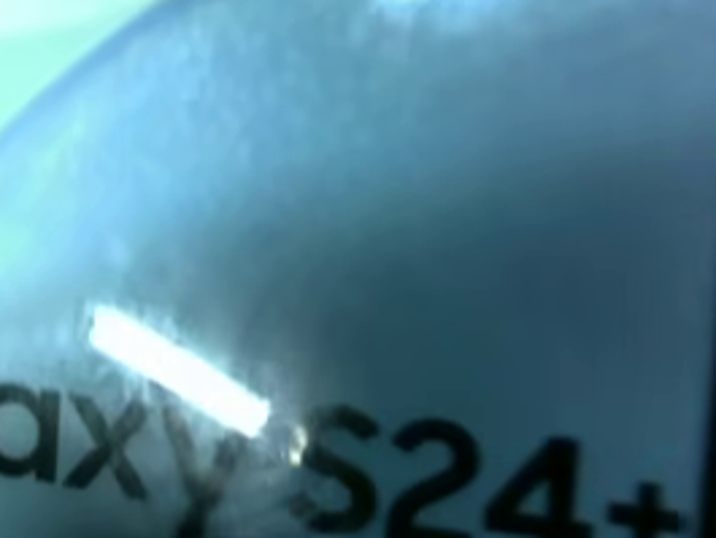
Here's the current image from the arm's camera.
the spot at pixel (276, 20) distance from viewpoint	2 in
